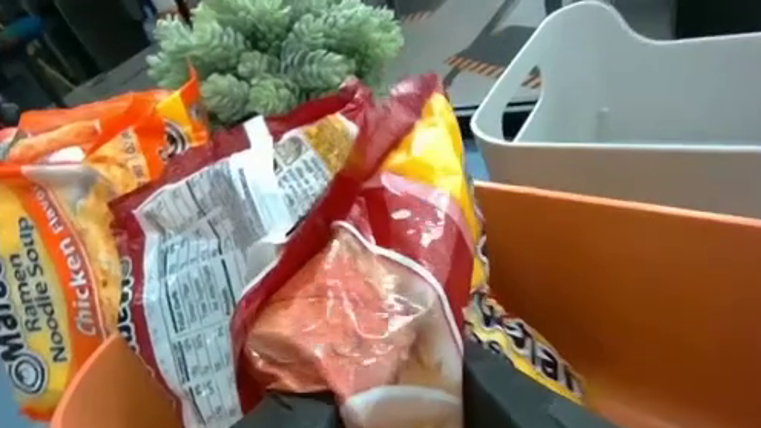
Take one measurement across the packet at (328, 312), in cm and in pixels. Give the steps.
Physical size: about 4.0 cm
Edges: (235, 312), (461, 312)
Size in pixels = 461 - 235 = 226 px
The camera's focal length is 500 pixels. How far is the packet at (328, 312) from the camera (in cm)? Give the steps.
Distance from the camera = focal length * physical size / size in pixels = 500 * 4.0 / 226 = 8.8 cm
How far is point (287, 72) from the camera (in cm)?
25.8
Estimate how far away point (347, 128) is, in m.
0.172
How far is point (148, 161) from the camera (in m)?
0.208
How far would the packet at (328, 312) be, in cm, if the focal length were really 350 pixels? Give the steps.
Distance from the camera = focal length * physical size / size in pixels = 350 * 4.0 / 226 = 6.2 cm
